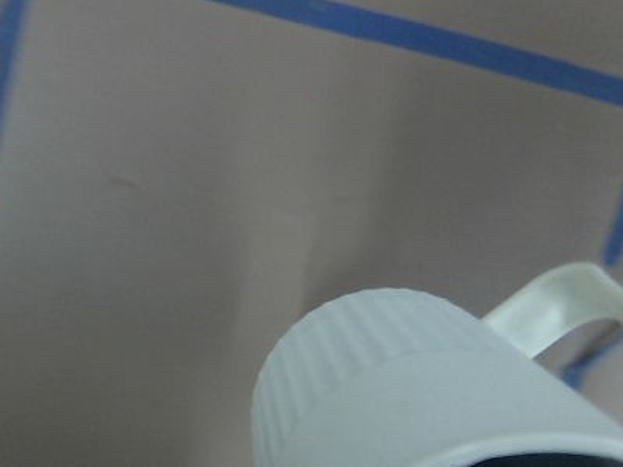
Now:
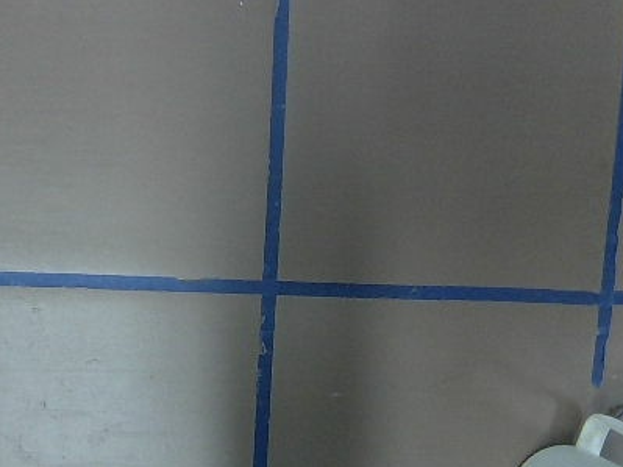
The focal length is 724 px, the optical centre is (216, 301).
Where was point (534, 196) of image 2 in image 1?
out of view
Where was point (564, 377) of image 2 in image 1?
[555, 240]
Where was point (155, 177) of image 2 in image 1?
out of view
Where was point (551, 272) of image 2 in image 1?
[579, 30]
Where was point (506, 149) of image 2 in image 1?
out of view
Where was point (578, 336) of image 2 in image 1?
[598, 168]
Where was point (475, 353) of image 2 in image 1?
[403, 159]
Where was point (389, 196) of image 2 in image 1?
out of view
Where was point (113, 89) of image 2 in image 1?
out of view
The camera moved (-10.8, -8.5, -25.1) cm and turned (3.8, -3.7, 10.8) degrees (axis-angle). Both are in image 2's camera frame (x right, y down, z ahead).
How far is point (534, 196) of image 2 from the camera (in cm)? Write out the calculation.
In image 1: out of view, so can't triangulate
Estimated depth ≈ 50.5 cm
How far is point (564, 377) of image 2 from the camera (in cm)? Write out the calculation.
In image 1: (555, 240)
Lens distortion: small
Corrected for the turn = (555, 240) rotated by (-3.8, 3.7, -10.8) degrees = (598, 218)
Disparity in y = 218 - 377 = -159 px
Pixels from centre = 218 - 301 = -83 px
Depth = (focal length * move down - pixels from centre * move ahead) / disparity = (724 * (-8.5) - (-83) * (-25.1)) / (-159) = (-6154 - 2083.3) / (-159) = -8237.3 / (-159) = 51.8 cm
